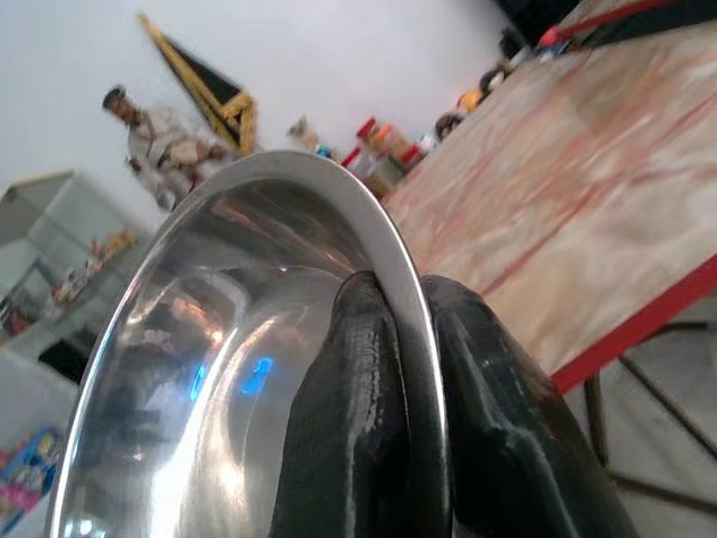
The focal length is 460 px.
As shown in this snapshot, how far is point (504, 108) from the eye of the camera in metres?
1.071

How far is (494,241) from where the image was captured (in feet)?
1.824

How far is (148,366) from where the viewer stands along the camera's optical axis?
0.582 feet

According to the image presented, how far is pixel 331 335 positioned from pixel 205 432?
0.395 ft

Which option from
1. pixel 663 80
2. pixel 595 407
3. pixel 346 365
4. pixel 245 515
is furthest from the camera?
pixel 595 407

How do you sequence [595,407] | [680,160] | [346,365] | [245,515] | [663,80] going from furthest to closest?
1. [595,407]
2. [663,80]
3. [680,160]
4. [245,515]
5. [346,365]

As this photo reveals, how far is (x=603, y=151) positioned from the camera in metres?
0.529

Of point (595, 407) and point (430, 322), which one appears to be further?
point (595, 407)

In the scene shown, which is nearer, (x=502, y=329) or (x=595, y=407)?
(x=502, y=329)

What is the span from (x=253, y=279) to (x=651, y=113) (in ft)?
1.775

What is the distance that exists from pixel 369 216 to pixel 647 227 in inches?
14.10

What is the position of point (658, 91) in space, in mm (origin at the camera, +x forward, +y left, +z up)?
(546, -362, 215)

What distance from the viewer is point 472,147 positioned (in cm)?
97.9

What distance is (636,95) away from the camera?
23.15 inches

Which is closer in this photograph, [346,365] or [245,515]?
[346,365]

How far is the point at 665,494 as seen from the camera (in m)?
0.926

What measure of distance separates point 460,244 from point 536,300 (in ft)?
0.762

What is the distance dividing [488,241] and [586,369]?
0.275 meters

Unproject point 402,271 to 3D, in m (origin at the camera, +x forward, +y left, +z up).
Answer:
(0.079, -0.008, 0.000)

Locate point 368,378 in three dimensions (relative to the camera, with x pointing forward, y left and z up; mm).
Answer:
(61, -1, -15)

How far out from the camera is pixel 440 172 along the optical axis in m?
1.024

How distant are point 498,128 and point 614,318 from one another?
2.376 feet

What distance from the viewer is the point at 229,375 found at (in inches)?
6.79
